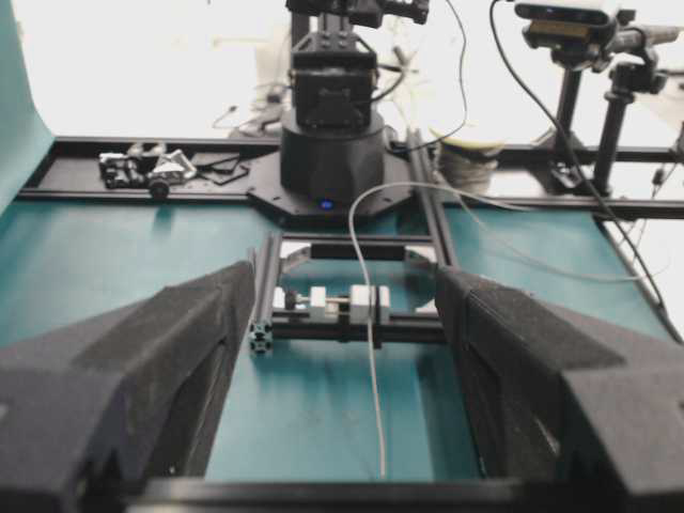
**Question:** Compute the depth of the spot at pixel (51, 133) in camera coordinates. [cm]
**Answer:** 86.6cm.

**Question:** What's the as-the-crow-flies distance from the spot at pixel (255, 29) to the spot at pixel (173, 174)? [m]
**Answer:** 0.813m.

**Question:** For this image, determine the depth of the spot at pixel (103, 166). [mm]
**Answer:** 849mm.

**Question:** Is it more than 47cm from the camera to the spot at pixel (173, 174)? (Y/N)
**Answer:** Y.

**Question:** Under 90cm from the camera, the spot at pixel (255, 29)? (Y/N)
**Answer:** N.

